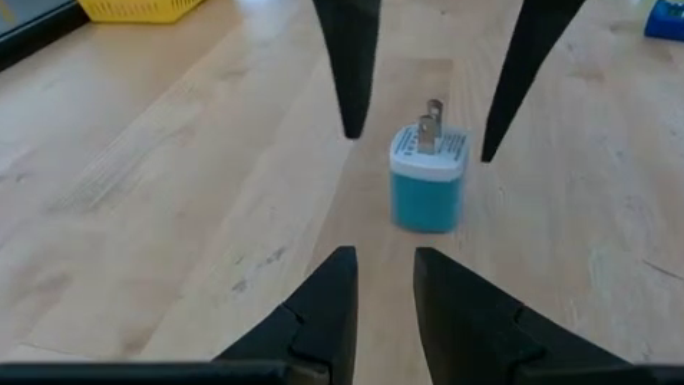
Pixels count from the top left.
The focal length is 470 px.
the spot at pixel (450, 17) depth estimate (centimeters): 38
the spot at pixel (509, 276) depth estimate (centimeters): 17
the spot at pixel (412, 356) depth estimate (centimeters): 15
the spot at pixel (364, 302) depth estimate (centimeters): 17
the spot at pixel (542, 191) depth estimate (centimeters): 21
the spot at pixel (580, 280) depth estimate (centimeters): 17
